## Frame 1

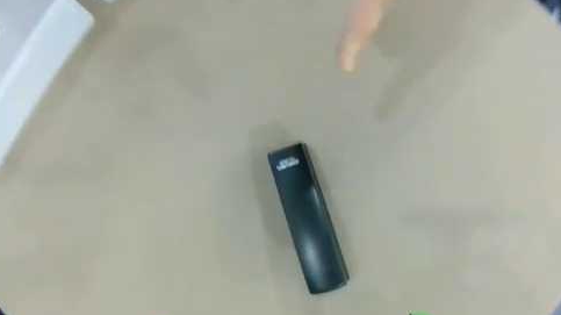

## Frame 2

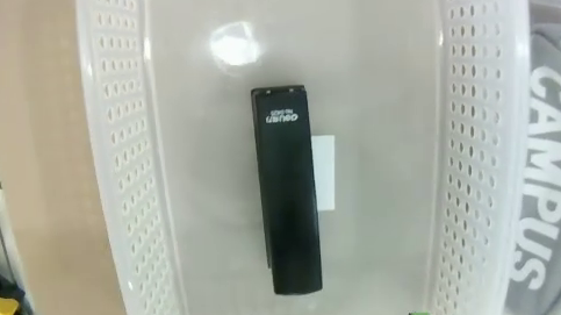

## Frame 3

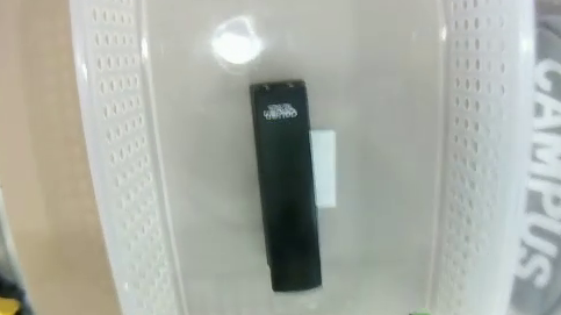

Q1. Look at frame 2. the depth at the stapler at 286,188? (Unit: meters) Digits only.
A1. 0.224

